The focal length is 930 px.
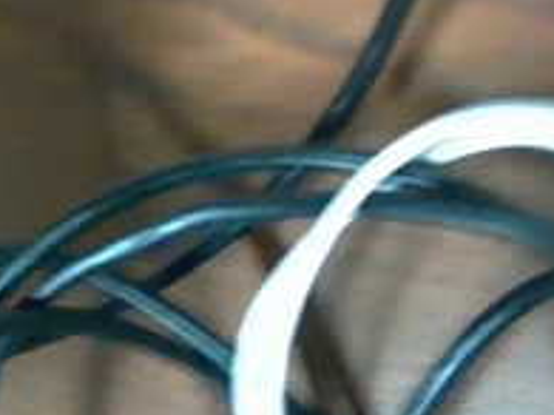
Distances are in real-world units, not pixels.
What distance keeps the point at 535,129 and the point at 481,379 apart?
0.044 metres

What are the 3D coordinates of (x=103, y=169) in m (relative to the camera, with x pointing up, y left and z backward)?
(0.008, 0.038, -0.207)

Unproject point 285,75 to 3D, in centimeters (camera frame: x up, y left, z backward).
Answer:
(2.5, -0.2, -18.7)

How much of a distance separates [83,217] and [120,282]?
0.055 ft

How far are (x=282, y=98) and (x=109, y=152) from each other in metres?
0.044

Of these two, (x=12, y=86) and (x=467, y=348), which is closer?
(x=467, y=348)

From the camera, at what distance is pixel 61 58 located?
218 mm

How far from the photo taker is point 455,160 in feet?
0.543

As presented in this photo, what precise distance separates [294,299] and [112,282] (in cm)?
3.7

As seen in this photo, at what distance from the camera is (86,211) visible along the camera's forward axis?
0.582 feet

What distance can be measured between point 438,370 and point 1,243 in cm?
11.4

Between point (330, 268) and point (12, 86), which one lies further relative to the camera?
point (12, 86)

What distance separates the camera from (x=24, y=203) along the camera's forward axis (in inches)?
8.60

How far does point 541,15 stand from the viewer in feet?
0.533

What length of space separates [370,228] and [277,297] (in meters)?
0.028

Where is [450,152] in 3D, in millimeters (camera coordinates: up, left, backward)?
(9, -28, -152)

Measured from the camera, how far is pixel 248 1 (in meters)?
0.194

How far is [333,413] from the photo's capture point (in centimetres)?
17.1

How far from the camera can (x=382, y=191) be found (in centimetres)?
15.7

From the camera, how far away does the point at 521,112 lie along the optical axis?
0.148 m
